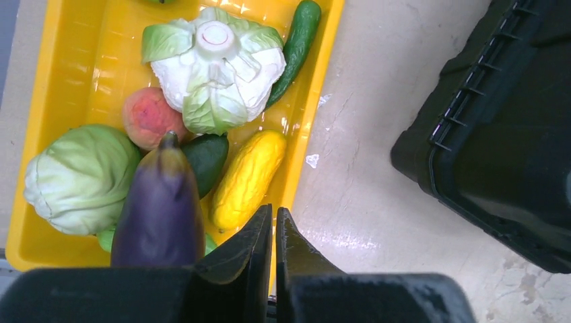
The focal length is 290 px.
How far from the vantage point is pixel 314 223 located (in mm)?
364

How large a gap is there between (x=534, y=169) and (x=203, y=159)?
0.260 meters

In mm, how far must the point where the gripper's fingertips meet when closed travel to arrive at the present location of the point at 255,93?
141

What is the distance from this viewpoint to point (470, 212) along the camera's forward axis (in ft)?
0.850

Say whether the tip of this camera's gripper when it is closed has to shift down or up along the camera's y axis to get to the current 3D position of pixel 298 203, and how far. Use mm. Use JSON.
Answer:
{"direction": "down", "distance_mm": 26}

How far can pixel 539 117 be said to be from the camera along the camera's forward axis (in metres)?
0.198

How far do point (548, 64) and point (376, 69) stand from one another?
0.166 meters

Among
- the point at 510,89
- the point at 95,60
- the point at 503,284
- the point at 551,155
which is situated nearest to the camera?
the point at 551,155

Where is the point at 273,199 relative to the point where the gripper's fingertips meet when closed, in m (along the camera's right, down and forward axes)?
(-0.010, 0.014, 0.157)

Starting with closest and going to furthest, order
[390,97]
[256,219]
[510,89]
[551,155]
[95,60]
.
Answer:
[256,219] → [551,155] → [510,89] → [95,60] → [390,97]

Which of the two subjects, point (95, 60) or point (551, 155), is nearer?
point (551, 155)

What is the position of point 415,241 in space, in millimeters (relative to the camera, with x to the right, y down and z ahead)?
(170, 106, 387)

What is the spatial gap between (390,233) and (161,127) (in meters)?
0.302

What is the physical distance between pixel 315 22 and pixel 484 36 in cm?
17.7

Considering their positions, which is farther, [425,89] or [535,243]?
[425,89]

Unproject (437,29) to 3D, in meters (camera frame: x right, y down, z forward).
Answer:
(0.181, -0.163, 0.353)

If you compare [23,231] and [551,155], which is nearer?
[551,155]

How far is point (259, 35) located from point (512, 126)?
0.213m

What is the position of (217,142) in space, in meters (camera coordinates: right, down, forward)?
(-0.071, -0.020, 0.288)

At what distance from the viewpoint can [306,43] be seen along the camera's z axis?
0.296 meters

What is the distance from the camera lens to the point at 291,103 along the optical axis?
0.332 meters

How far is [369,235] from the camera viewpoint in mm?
377

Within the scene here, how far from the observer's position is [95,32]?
290 millimetres

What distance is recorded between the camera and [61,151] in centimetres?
22.8

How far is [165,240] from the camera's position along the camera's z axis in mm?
217

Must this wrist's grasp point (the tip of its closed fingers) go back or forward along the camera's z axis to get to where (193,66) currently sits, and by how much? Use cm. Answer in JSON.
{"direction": "forward", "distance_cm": 9.4}

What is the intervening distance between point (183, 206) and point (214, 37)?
139mm
